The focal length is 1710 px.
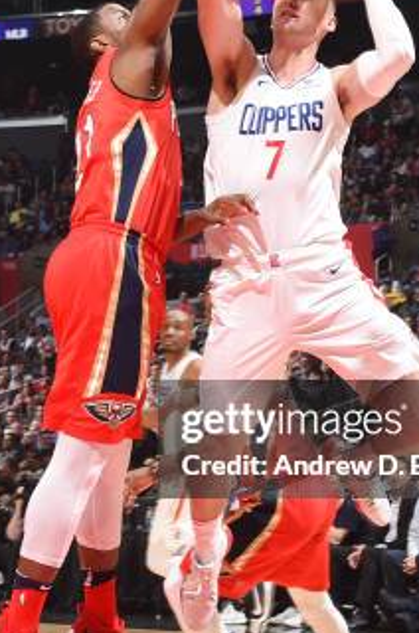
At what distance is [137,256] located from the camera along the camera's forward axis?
5.42 m

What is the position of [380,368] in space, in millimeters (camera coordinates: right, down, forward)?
(575, 176, 5744)

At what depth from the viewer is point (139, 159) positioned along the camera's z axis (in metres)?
5.51

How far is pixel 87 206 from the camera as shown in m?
5.51

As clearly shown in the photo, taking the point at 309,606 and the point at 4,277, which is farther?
the point at 4,277

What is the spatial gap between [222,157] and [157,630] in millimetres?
7179

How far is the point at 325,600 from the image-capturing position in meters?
6.43

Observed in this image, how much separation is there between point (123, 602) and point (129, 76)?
916 centimetres

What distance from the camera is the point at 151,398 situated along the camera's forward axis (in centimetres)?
923

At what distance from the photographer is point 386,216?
28.1 metres

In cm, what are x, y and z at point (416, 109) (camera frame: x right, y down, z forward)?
(394, -394, 3239)

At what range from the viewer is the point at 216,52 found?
5926 millimetres

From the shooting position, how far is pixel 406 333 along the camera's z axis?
5.88m

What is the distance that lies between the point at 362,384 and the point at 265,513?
4.44 meters

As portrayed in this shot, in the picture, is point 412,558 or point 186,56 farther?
point 186,56

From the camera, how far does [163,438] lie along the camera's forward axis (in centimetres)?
856

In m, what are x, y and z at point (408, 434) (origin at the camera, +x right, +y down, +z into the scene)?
(0.69, 0.41, 5.93)

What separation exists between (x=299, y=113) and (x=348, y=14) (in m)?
30.6

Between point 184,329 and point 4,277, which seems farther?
point 4,277

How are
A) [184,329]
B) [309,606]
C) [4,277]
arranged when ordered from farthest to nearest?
[4,277] → [184,329] → [309,606]

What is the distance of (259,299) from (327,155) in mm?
554

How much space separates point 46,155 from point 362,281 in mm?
32124

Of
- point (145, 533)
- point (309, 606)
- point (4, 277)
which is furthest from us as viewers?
point (4, 277)
